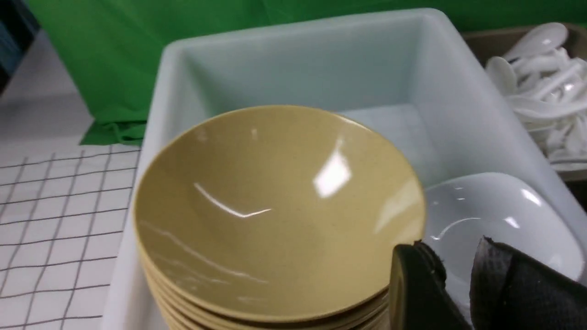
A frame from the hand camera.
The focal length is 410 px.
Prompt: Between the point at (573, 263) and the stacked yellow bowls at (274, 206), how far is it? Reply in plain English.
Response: It's about 9.7 inches.

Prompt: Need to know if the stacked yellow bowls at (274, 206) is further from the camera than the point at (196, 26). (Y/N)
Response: N

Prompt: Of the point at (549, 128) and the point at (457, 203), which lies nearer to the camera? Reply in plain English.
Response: Pretty sure it's the point at (457, 203).

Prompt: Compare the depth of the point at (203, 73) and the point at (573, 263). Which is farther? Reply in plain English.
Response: The point at (203, 73), by depth.

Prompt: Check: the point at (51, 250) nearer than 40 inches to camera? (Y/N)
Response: Y

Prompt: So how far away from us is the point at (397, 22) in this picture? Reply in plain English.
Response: It's roughly 23.2 inches from the lens.

